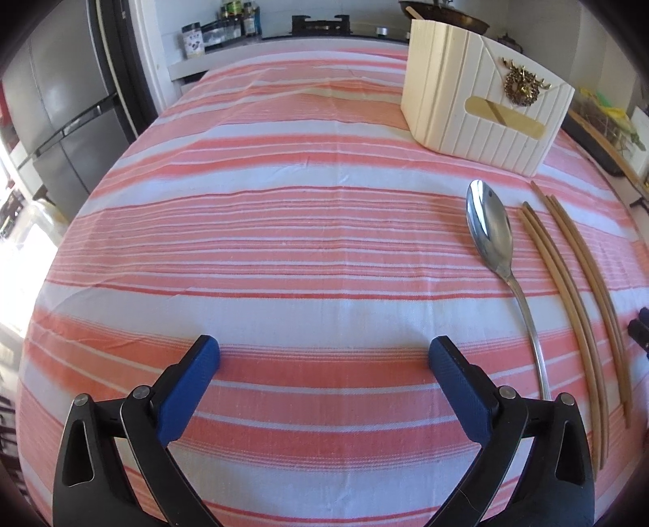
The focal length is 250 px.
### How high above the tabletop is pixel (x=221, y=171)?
It's 0 millimetres up.

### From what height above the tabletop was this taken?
It's 111 millimetres up.

